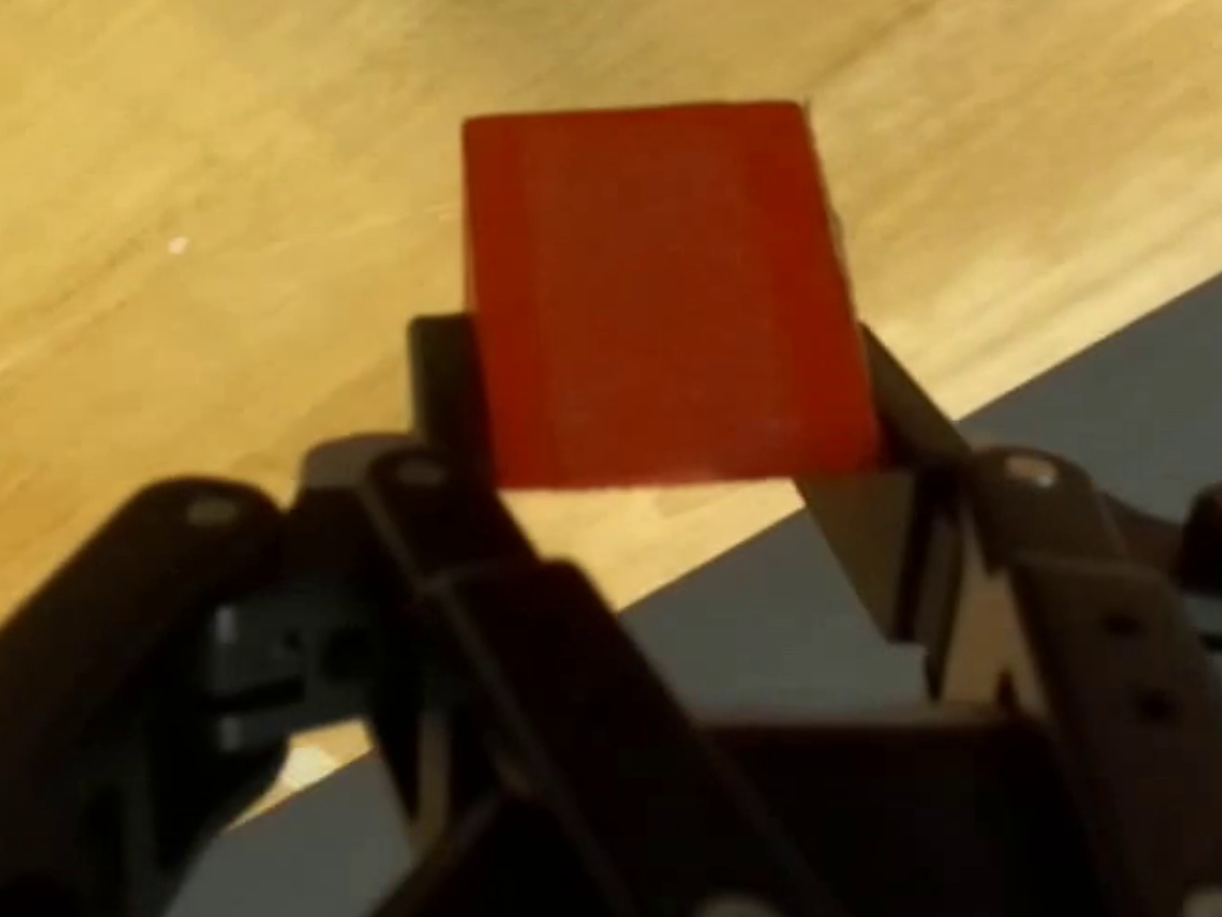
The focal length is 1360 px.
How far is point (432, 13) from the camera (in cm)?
30.6
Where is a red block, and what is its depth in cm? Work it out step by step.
Position in the image: (663, 287)
Opposite edges: (467, 307), (848, 286)
Size in the image = sqrt((848 - 467)^2 + (307 - 286)^2) = 382 px
Actual size ≈ 4.0 cm
Distance = focal length * actual size / size in the image = 1360 * 4.0 / 382 = 14.2 cm
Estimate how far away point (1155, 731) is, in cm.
8.5
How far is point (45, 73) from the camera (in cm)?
30.5
